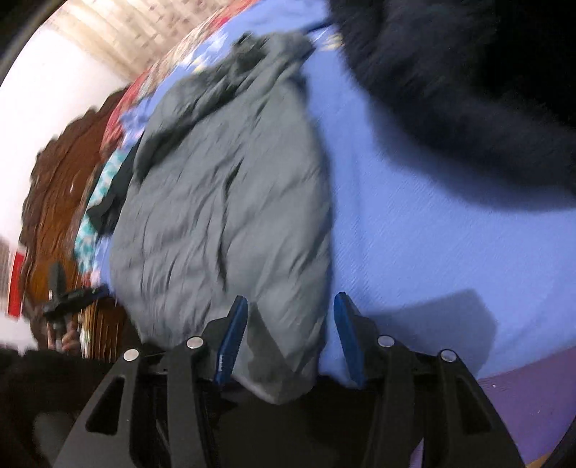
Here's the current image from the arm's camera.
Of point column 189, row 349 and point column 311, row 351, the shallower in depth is point column 189, row 349.
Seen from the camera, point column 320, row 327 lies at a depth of 0.14 m.
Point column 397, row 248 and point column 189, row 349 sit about 0.13 m from each other.
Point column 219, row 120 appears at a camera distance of 0.28 m.
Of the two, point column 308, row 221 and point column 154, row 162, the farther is point column 154, row 162.
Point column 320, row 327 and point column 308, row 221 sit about 0.07 m from each other.
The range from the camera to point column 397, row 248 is 0.13 m.
